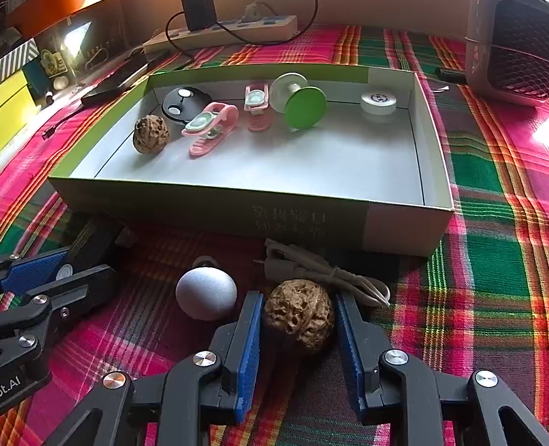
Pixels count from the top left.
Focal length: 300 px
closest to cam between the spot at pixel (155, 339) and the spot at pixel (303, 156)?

The closer one is the spot at pixel (155, 339).

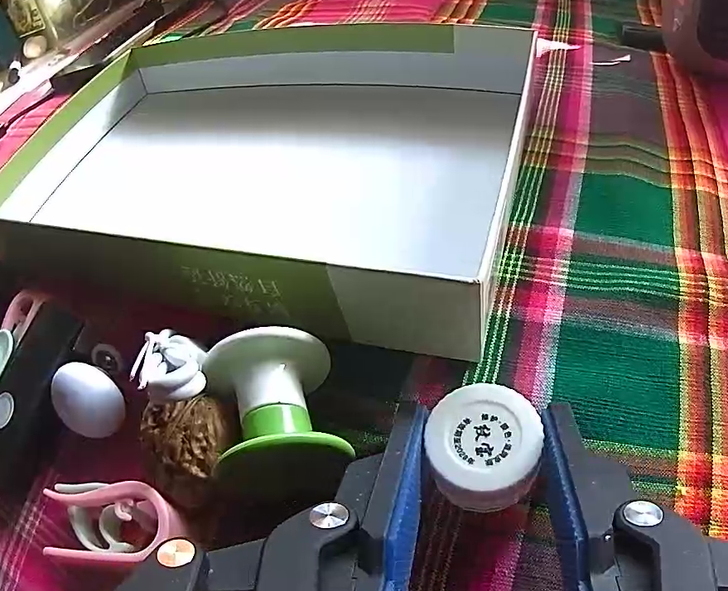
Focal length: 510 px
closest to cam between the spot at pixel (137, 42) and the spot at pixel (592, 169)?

The closer one is the spot at pixel (592, 169).

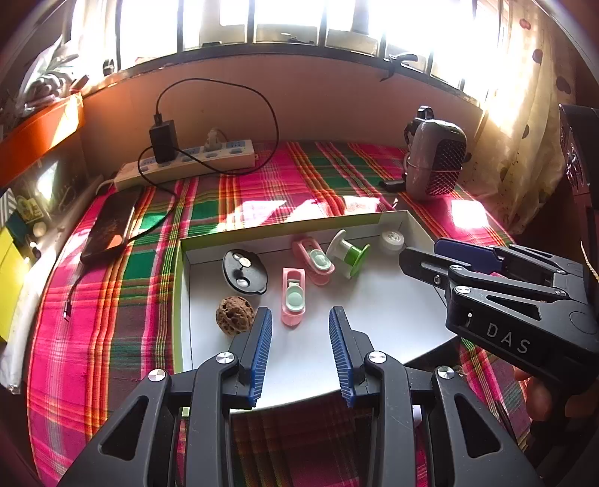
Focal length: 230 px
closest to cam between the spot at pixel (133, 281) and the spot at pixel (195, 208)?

The closer one is the spot at pixel (133, 281).

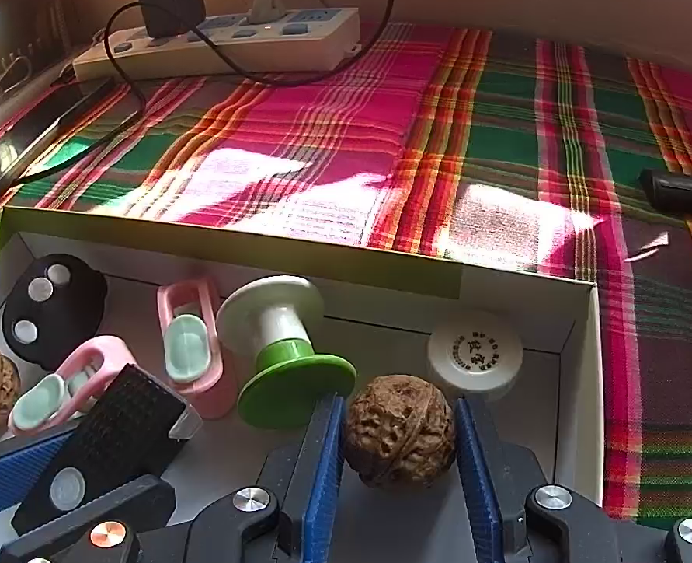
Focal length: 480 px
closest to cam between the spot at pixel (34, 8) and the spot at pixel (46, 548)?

The closer one is the spot at pixel (46, 548).

